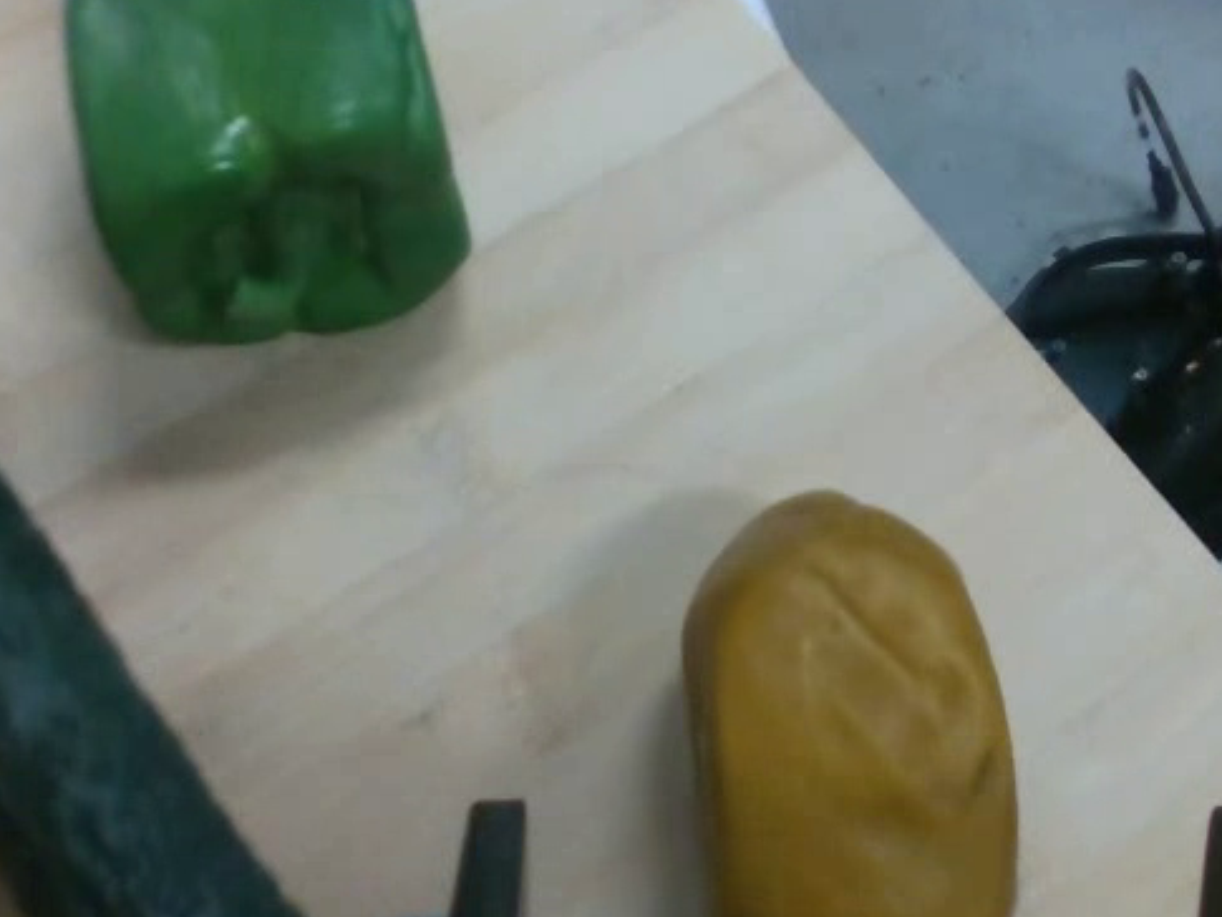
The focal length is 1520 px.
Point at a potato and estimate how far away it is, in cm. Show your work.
Position in the image: (850, 739)
Edge pixels: (702, 795), (1012, 756)
Span in pixels = √((1012 − 702)² + (795 − 756)²) = 312 px
Actual span ≈ 4.7 cm
Depth = focal length × actual span / span in pixels = 1520 × 4.7 / 312 = 22.9 cm
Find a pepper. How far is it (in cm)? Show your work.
Position in the image: (275, 195)
Edge pixels: (84, 165), (442, 124)
Span in pixels = √((442 − 84)² + (165 − 124)²) = 360 px
Actual span ≈ 5.8 cm
Depth = focal length × actual span / span in pixels = 1520 × 5.8 / 360 = 24.5 cm
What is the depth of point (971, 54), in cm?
101.7
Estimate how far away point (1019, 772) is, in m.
0.281
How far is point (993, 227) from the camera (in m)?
0.974
